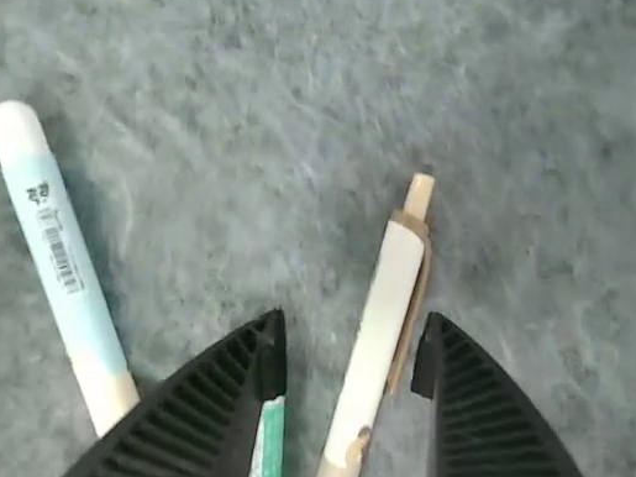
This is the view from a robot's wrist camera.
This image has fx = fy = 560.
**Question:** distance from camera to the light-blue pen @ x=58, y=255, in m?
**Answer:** 0.140 metres, roughly.

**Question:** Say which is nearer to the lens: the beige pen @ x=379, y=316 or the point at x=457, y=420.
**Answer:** The point at x=457, y=420, it seems.

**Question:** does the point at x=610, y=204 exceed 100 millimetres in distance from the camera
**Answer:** yes

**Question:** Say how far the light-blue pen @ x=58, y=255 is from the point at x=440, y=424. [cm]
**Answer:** Roughly 10.0 centimetres in a straight line.

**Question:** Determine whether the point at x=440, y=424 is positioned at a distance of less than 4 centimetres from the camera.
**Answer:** no

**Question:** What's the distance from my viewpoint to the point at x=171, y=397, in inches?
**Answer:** 4.0 inches, roughly.

